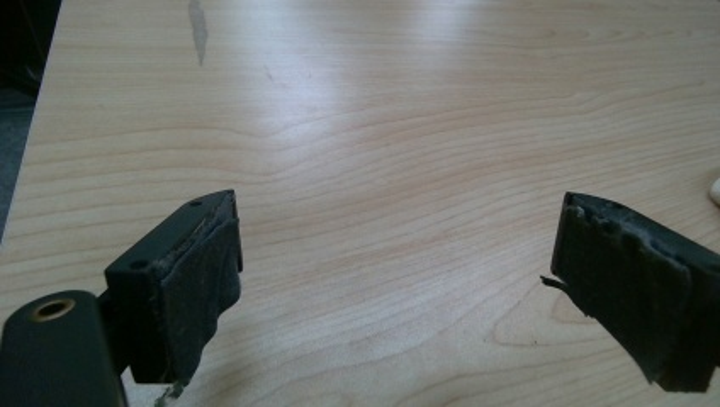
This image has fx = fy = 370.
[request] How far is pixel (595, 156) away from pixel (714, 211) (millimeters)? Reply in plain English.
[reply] The estimated distance from pixel (714, 211) to pixel (595, 156) is 64 mm.
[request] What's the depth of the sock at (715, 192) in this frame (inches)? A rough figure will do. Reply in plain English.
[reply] The sock at (715, 192) has a depth from the camera of 8 in.
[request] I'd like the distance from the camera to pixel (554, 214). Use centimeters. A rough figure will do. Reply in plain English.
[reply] Pixel (554, 214) is at a depth of 17 cm.
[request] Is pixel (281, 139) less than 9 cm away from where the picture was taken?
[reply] No
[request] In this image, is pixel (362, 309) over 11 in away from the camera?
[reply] No
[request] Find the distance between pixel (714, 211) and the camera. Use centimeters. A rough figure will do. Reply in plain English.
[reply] The estimated depth of pixel (714, 211) from the camera is 20 cm.
